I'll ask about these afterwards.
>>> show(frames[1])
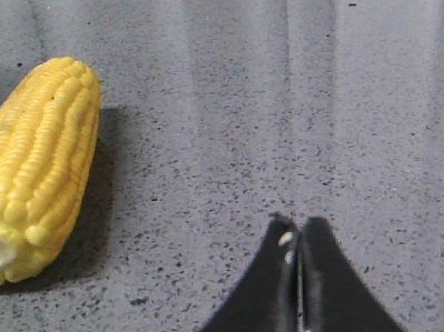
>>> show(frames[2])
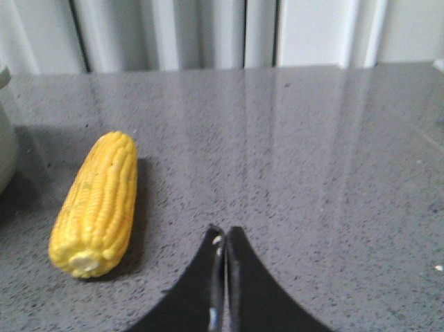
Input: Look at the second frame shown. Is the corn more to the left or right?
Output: left
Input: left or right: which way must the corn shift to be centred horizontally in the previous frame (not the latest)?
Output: right
